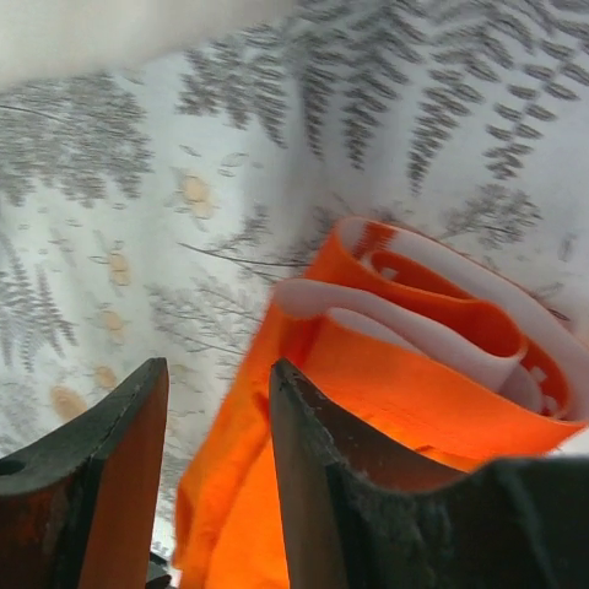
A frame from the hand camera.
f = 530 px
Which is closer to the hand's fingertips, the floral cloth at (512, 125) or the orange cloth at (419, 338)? the orange cloth
